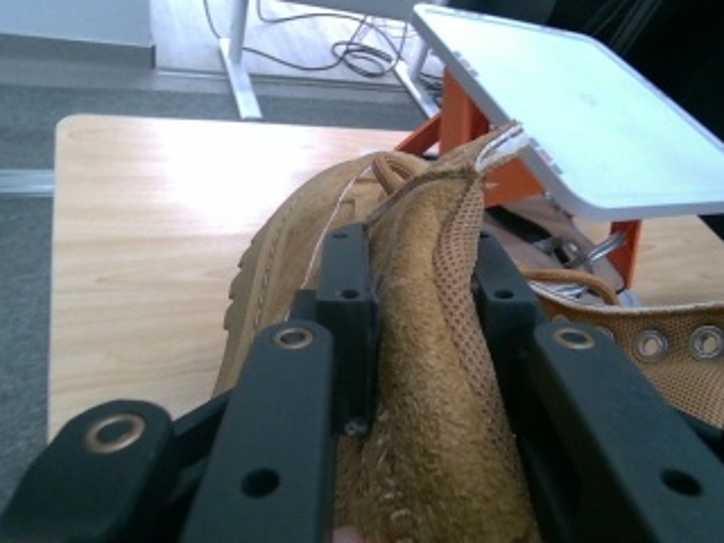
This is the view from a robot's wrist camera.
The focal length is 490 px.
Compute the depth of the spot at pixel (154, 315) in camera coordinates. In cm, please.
34.8

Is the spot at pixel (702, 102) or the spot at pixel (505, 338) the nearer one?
spot at pixel (505, 338)

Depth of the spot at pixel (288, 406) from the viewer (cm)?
6.3

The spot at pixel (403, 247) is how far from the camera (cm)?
9.7

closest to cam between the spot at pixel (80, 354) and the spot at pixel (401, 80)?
spot at pixel (80, 354)

